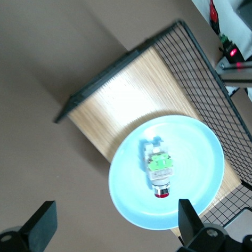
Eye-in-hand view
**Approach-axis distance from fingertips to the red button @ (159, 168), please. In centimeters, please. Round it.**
~13 centimeters

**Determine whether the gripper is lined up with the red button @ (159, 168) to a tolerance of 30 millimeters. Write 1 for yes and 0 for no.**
0

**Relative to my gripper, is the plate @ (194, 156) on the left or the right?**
Right

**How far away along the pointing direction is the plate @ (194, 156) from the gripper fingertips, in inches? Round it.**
~7 inches

